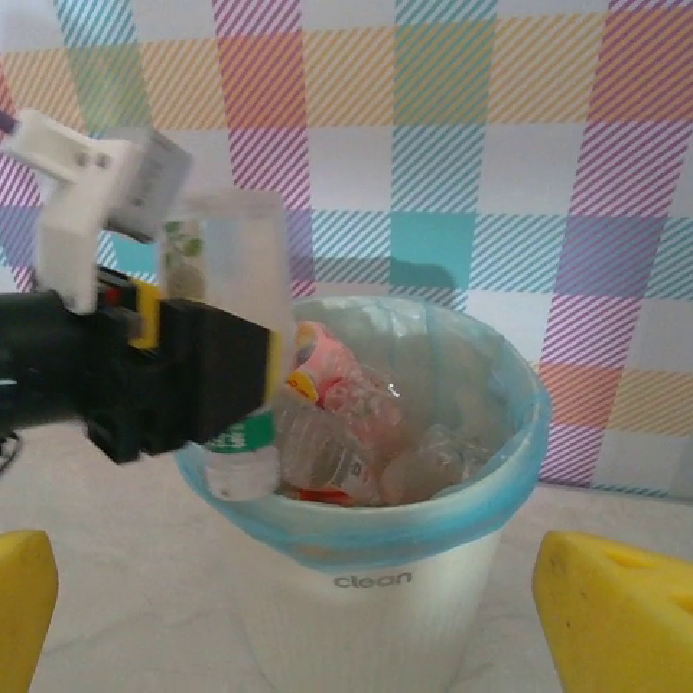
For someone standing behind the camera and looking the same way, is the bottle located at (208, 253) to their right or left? left
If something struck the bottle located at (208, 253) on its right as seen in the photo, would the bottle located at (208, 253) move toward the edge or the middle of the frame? the edge
